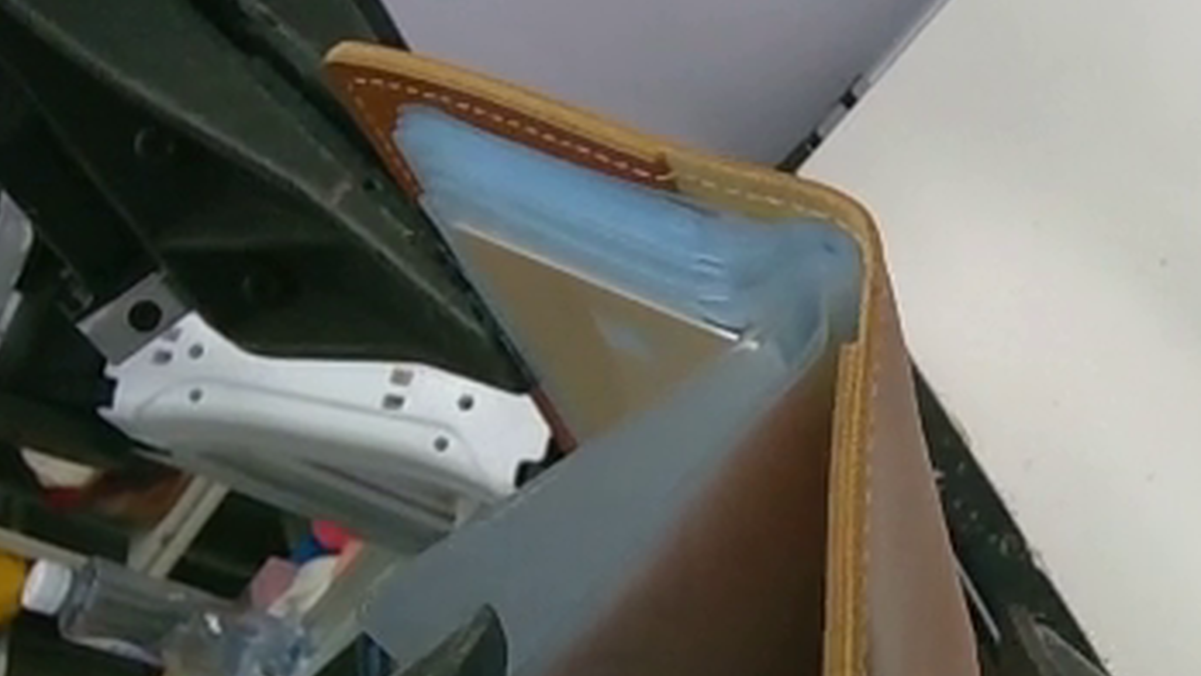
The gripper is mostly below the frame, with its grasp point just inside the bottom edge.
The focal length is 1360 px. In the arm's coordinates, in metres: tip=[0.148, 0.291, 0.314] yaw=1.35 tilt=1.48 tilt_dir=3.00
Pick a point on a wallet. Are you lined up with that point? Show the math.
Wallet: at (723, 594)
Where the gripper would land, going straight down: (751, 652)
Error right in the picture ~ 0.006 m (measured parallel to the ground, though from here the point appears left of the landing spot)
Error up in the picture ~ 0.001 m
Picture right, in the arm's axes = (cos(yaw), sin(yaw)) = (cos(1.35), sin(1.35)) = (0.219, 0.976)
Picture up, in the arm's axes = (-sin(yaw), cos(yaw)) = (-0.976, 0.219)
Move = error right * picture right + error up * picture up = 0.006 * (0.219, 0.976) + 0.001 * (-0.976, 0.219) = (0.000, 0.006) m
Goal = tip + move = (0.148, 0.291) + (0.000, 0.006) = (0.148, 0.297) m
Length of the move = sqrt(0.000**2 + 0.006**2) = 0.006 m
Lined up (within 0.02 m)? 0.006 < 0.02, so yes
